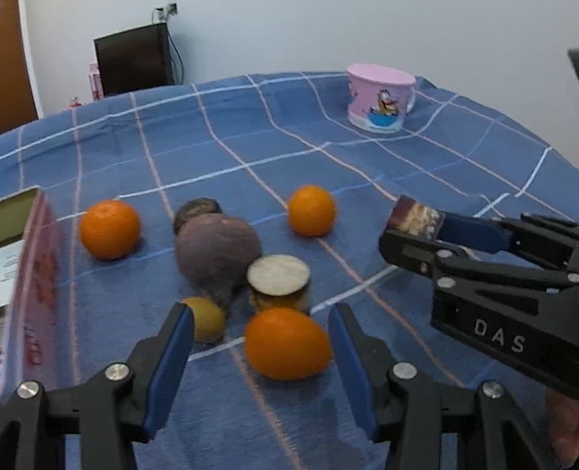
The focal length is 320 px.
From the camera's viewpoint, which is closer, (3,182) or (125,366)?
(125,366)

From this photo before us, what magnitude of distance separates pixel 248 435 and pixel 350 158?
278 millimetres

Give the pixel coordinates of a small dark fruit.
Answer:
(198, 212)

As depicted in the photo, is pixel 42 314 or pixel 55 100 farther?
pixel 55 100

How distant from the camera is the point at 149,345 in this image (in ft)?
0.275

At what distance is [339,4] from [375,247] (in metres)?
1.096

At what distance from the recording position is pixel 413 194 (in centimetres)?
27.7

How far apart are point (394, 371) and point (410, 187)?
248 millimetres

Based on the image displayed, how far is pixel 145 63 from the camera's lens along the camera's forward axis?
4.553 ft

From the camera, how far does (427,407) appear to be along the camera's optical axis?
60mm

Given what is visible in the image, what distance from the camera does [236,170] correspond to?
1.009 feet

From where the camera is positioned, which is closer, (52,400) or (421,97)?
(52,400)

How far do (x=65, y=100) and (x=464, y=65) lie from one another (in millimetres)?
3403

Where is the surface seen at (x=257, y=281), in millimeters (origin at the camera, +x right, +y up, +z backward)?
(-16, -23, -156)

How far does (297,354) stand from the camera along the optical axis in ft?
0.421

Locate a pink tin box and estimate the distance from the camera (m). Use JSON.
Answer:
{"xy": [32, 291], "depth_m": 0.130}

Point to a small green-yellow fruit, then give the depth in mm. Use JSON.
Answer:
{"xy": [205, 319], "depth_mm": 147}

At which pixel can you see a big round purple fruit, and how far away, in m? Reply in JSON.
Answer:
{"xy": [217, 252], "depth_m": 0.158}

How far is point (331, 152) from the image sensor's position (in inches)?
13.28

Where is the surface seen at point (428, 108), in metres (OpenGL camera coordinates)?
(0.223, 0.197, -0.436)

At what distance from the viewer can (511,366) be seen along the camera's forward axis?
0.077 m
